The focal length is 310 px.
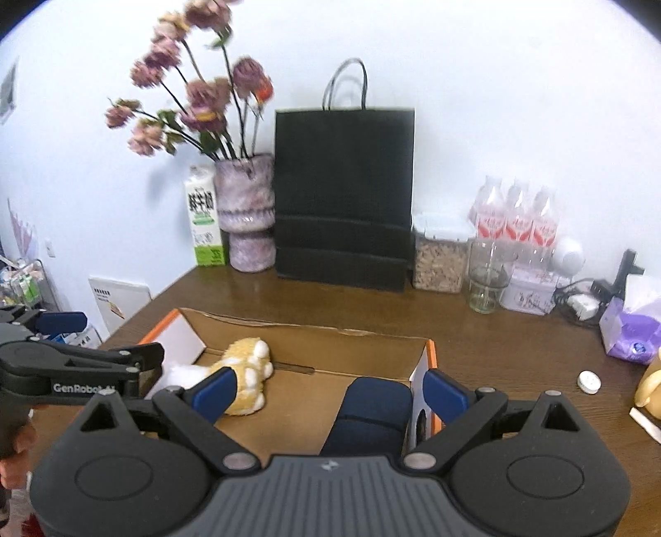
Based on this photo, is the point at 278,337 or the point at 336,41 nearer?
the point at 278,337

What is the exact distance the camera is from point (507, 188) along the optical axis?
512mm

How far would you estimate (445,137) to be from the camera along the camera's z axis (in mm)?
507

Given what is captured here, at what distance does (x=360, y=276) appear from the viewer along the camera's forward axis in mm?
573

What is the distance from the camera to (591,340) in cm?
40.6

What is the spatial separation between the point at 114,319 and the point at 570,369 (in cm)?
149.3

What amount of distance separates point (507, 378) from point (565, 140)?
491 millimetres

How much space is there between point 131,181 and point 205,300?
1.800ft

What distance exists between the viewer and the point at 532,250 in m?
0.511

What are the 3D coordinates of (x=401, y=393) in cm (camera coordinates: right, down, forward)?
(7.6, 10.2, 31.6)

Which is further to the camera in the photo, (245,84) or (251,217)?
(251,217)

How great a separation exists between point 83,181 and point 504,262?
51.84 inches

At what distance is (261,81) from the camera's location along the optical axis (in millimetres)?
387

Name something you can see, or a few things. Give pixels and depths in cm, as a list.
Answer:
- dark navy oval pouch [372, 413]: 29.1 cm
- small white round cap [588, 381]: 31.7 cm

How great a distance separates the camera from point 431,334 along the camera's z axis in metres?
0.451

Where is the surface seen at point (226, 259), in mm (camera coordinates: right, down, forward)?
(-243, -91, 685)

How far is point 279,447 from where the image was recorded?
0.947ft

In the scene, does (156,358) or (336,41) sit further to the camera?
(336,41)
